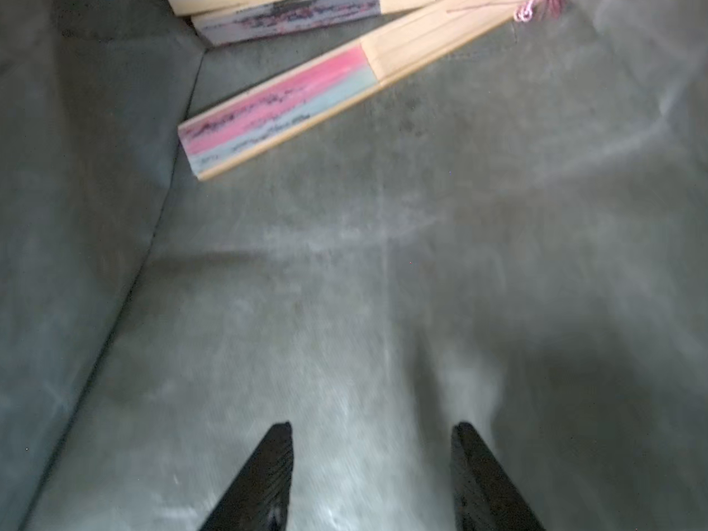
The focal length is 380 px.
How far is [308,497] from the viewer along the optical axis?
147 mm

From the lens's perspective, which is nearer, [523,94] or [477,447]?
[477,447]

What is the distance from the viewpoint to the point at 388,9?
19.8 cm

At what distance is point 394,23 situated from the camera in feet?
0.642

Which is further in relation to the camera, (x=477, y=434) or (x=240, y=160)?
(x=240, y=160)

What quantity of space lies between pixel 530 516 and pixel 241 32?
23.9 cm

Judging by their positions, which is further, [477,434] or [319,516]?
[319,516]

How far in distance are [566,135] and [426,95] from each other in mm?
71

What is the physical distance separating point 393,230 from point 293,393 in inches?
3.08

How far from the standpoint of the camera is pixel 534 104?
0.564ft

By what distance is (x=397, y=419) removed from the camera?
0.150 meters

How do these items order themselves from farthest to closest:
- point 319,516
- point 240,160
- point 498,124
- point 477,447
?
point 240,160, point 498,124, point 319,516, point 477,447

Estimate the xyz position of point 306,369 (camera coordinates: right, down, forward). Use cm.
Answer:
(-1.9, 4.0, 16.4)

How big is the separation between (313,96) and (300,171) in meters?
0.040

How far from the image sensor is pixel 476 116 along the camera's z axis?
179mm

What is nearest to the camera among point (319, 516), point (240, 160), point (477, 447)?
point (477, 447)

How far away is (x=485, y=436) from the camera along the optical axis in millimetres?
144

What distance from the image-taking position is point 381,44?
0.195 metres

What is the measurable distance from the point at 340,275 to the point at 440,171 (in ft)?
0.217

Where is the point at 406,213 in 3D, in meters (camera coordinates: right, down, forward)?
(0.025, -0.023, 0.172)

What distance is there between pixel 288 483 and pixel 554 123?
170mm

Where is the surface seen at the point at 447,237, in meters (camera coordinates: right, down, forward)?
(0.042, -0.012, 0.164)

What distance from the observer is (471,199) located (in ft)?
0.546
